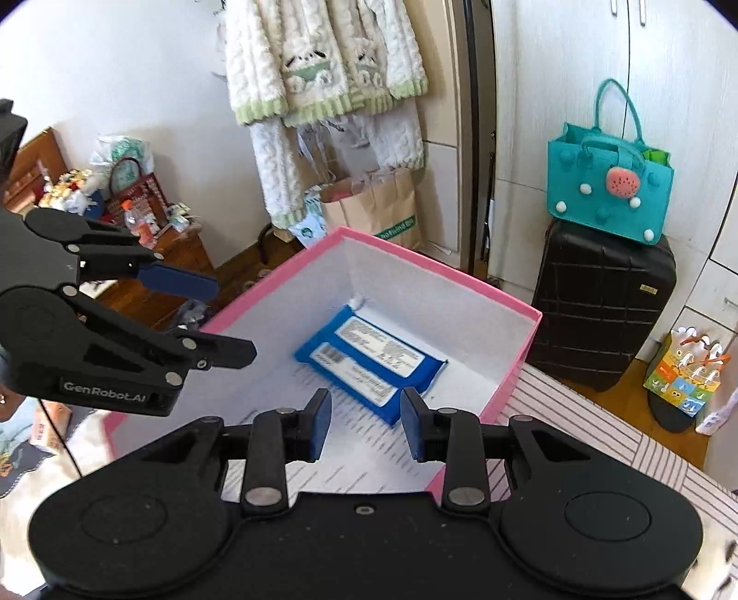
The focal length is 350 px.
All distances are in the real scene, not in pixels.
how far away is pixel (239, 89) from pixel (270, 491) I'd say 820 millimetres.
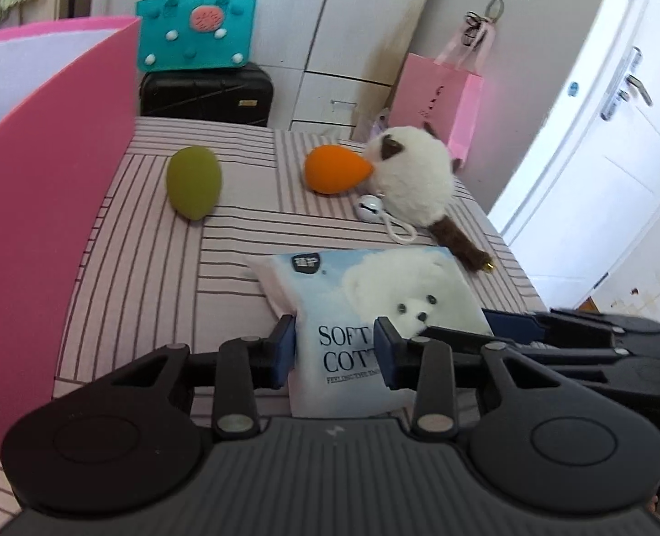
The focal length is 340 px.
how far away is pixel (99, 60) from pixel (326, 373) I'd say 203 millimetres.
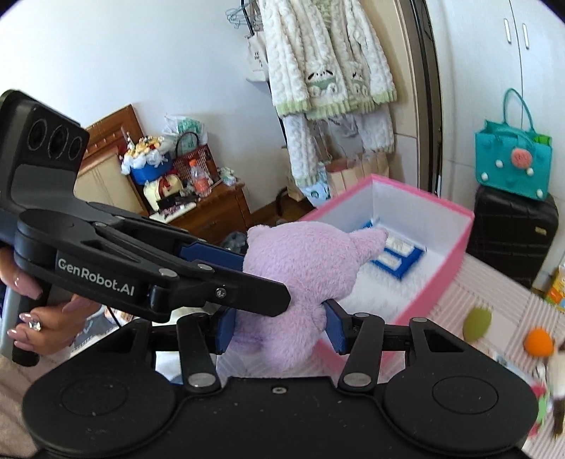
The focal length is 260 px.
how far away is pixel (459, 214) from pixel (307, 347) I'd say 317 millimetres.
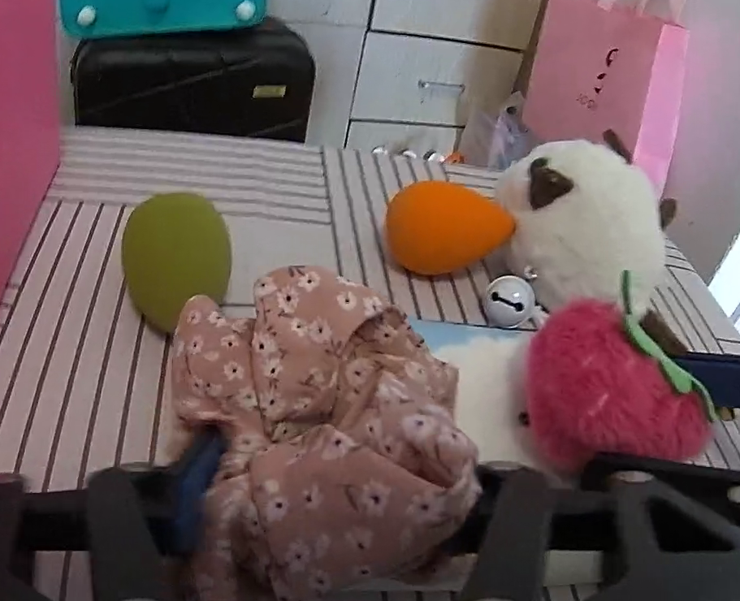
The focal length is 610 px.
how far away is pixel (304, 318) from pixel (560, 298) I'd say 128 millimetres.
